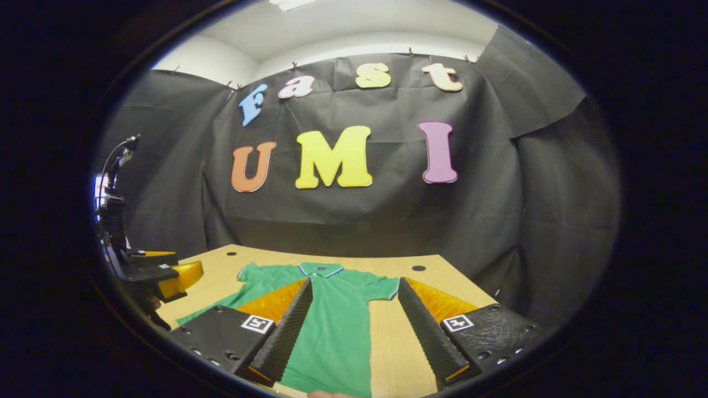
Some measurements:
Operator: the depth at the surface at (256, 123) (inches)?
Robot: Approx. 33.6 in
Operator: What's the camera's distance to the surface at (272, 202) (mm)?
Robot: Approx. 792 mm
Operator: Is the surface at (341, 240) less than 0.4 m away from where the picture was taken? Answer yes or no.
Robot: No
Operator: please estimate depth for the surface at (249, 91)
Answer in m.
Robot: Approx. 0.894 m
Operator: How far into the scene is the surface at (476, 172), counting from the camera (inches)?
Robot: Approx. 24.6 in
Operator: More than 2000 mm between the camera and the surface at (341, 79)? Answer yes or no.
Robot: No
